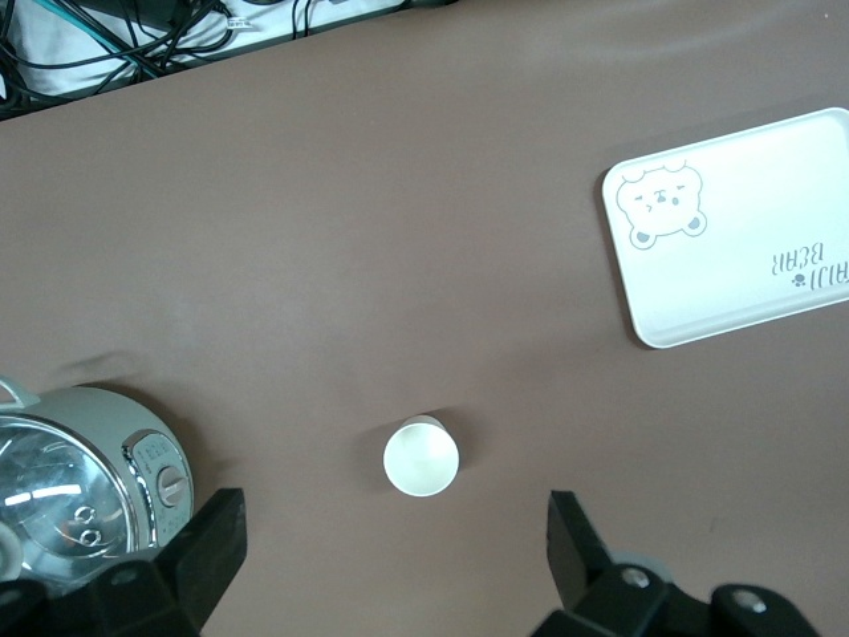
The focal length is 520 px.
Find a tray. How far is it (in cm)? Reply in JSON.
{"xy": [730, 226], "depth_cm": 60.0}
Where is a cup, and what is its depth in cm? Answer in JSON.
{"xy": [419, 454], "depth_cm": 52.9}
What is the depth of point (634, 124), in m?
0.596
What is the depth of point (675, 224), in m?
0.599
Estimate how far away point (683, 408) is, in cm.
61.2
